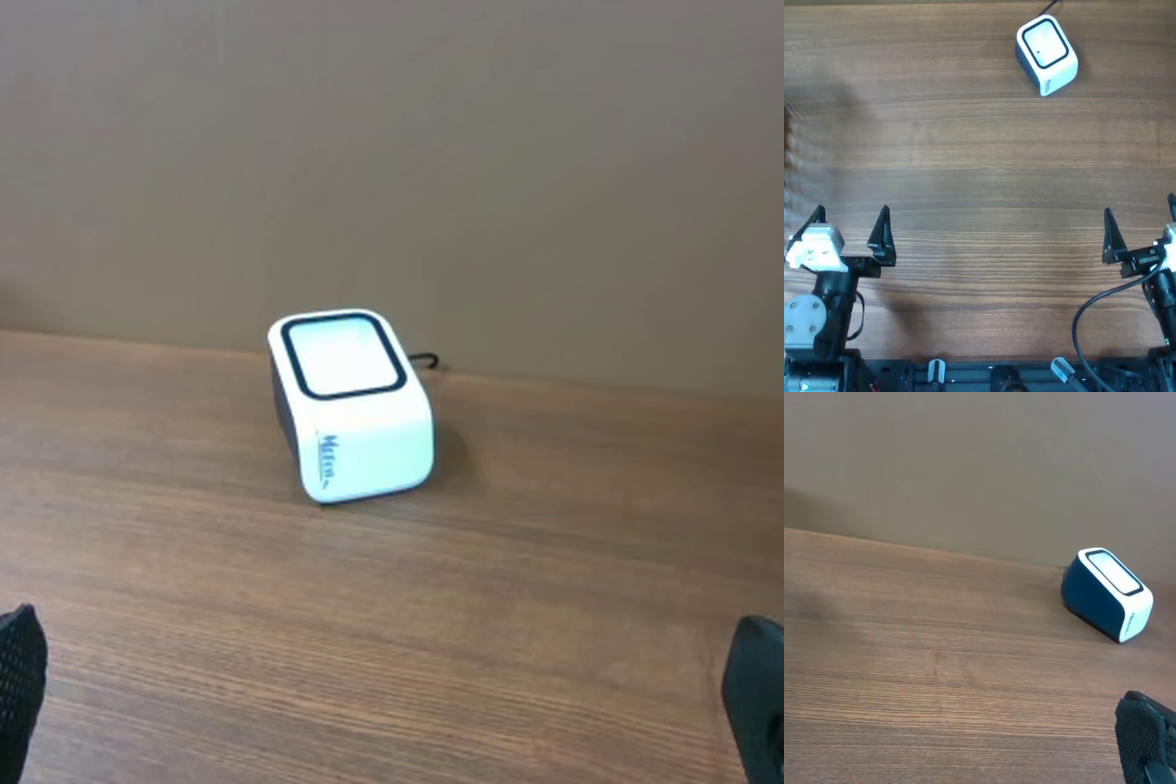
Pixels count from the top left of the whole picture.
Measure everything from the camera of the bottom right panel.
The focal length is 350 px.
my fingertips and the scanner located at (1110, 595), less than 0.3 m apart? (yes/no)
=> no
